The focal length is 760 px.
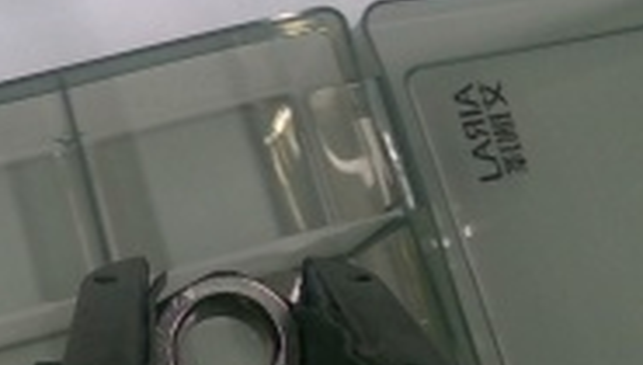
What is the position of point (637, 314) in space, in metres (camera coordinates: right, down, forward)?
(0.083, 0.037, 0.222)

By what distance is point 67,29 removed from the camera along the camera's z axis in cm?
20.6

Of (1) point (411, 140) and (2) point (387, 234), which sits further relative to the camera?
(1) point (411, 140)

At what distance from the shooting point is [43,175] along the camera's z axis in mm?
192

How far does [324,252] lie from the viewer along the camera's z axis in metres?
0.182

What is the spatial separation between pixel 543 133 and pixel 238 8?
9.1 cm

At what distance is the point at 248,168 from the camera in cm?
20.7

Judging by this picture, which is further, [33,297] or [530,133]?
[530,133]

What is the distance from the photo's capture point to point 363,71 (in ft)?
0.596

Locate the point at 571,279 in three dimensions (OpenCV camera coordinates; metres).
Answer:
(0.066, 0.027, 0.219)

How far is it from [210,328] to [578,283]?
0.500 feet

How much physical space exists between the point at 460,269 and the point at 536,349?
0.100 feet

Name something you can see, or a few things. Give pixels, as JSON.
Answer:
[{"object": "steel hex nut", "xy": [182, 356]}]

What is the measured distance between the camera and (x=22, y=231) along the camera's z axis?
18.7 cm

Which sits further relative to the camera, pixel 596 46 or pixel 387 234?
pixel 596 46

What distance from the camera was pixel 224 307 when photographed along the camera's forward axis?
9.1 centimetres

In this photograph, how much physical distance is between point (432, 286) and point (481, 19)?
7.7 centimetres

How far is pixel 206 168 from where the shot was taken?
20.4 cm
